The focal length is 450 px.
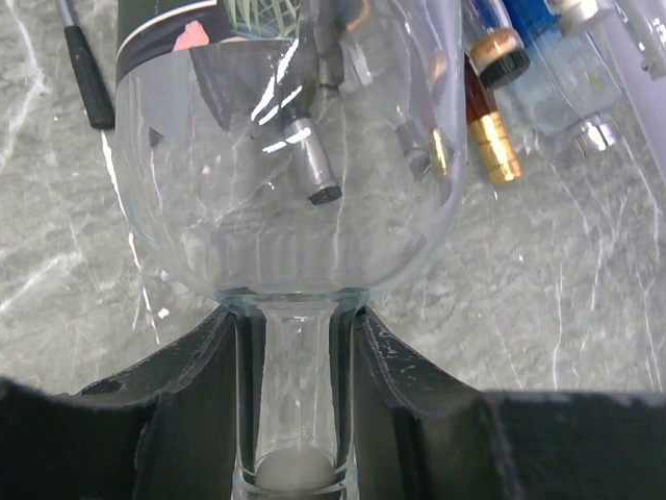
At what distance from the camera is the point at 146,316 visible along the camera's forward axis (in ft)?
1.028

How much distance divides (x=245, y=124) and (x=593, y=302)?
1.546 ft

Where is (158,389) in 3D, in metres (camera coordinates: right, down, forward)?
(-0.029, 0.023, 0.073)

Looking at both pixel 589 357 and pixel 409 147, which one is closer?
pixel 409 147

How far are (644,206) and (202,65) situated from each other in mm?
582

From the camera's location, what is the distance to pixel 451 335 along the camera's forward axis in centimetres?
39.8

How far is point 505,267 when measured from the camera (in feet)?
1.434

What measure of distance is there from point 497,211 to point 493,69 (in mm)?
207

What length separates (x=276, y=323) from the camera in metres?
0.126

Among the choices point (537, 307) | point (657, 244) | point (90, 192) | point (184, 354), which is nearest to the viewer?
point (184, 354)

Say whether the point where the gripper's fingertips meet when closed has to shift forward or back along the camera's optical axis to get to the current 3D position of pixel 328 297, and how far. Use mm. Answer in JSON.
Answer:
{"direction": "back", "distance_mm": 27}

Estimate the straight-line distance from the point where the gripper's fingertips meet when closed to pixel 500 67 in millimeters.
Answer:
201

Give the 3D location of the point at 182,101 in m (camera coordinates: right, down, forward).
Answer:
(-0.036, -0.036, 0.107)

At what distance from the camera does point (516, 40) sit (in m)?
0.264

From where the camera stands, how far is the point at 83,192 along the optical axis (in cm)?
31.6

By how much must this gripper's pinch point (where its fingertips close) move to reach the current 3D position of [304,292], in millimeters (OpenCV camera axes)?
(3, -7, -31)

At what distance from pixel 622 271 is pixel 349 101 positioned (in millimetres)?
499

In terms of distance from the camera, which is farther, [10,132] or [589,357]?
[589,357]

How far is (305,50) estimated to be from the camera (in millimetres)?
105

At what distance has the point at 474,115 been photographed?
0.410 metres

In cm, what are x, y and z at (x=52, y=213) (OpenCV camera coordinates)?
(-19.6, -2.6, 30.6)

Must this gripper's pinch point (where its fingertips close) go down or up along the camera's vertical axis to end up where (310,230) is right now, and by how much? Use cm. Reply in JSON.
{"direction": "up", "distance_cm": 2.3}

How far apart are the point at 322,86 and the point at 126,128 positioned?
52mm

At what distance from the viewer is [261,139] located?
0.108 meters

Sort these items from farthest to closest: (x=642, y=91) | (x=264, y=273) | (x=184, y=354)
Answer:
(x=642, y=91)
(x=264, y=273)
(x=184, y=354)

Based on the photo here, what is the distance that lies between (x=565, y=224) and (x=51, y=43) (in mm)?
498

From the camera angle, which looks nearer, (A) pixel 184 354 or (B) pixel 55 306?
(A) pixel 184 354
